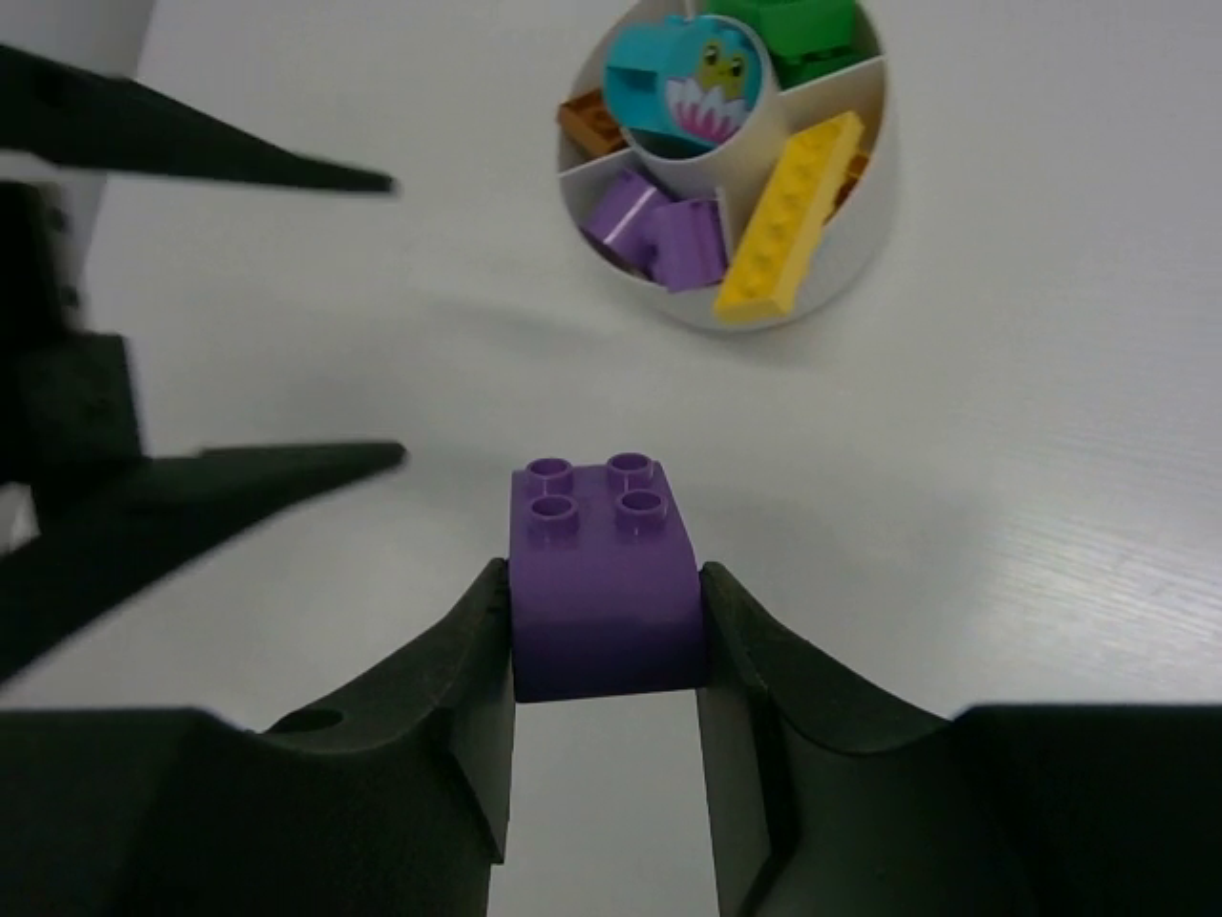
<question>From this vantage point, how far off is the teal brick at 678,77, in centimeters?</question>
<answer>It's roughly 27.4 cm from the lens.</answer>
<question>Of the purple four-stud brick at 596,545 and the long yellow brick at 787,186, which has the smaller depth?</question>
<answer>The closer one is the purple four-stud brick.</answer>
<question>Before I do anything, I need to know how wide the purple four-stud brick at 596,545 is. [centimeters]</question>
<answer>I'd say 3.2 cm.</answer>
<question>How far does the camera sit from the round white dish at 854,237, in centimeters?</question>
<answer>I'd estimate 32.8 cm.</answer>
